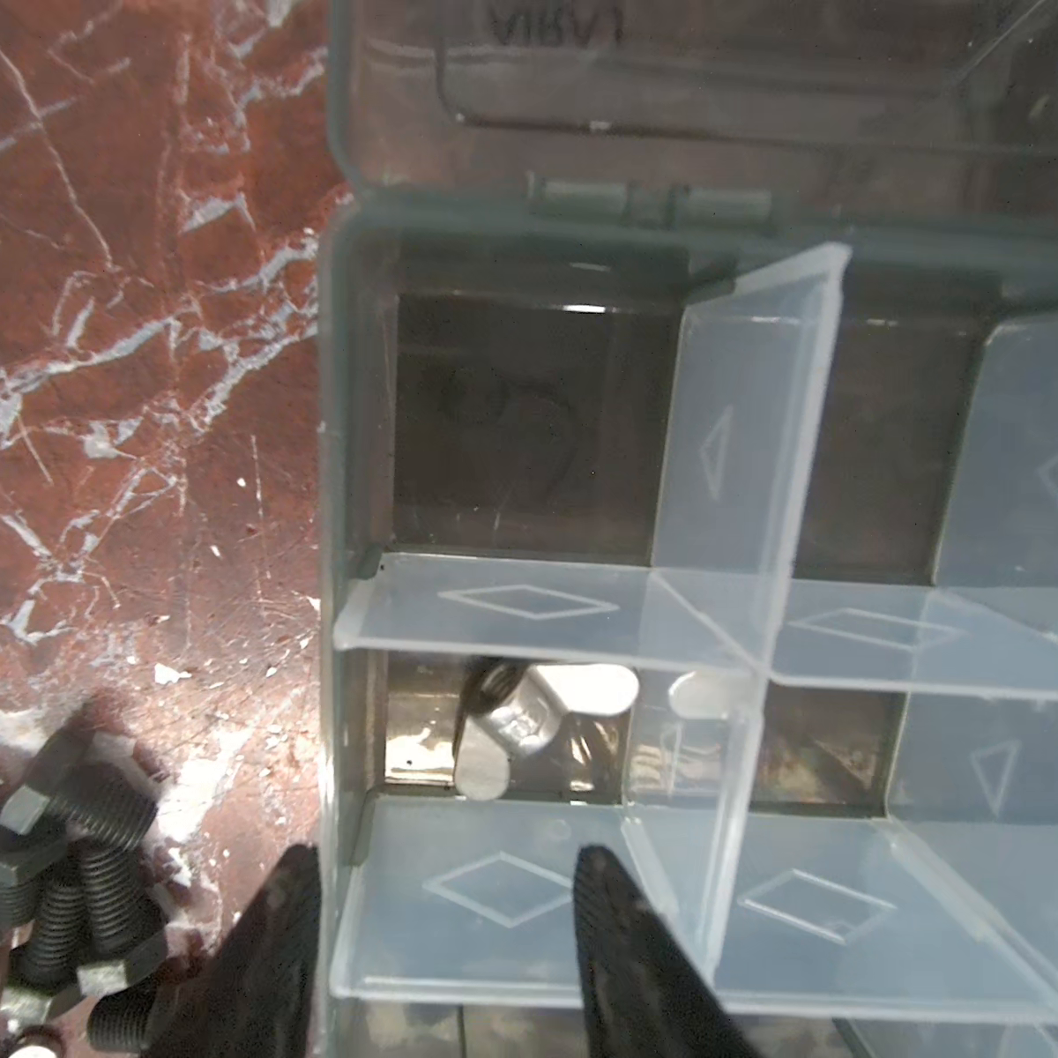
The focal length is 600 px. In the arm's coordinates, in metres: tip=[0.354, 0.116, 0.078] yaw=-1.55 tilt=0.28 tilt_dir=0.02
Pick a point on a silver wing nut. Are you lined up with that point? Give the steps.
Silver wing nut: at (521, 723)
Going straight down, the gripper lands at: (447, 684)
Error right in the image ≈ 0.018 m
Error up in the image ≈ -0.002 m
Image right, in the arm's axes = (cos(yaw), sin(yaw)) = (cos(-1.55), sin(-1.55)) = (0.021, -1.000)
Image up, in the arm's axes = (-sin(yaw), cos(yaw)) = (1.000, 0.021)
Move = error right · image right + error up · image up = 0.018 · (0.021, -1.000) + (-0.002) · (1.000, 0.021) = (-0.002, -0.018) m
Goal = tip + move = (0.354, 0.116) + (-0.002, -0.018) = (0.352, 0.098) m
Length of the move = √((-0.002)² + (-0.018)²) = 0.018 m
Lined up (within 0.02 m)? 0.018 < 0.02, so yes
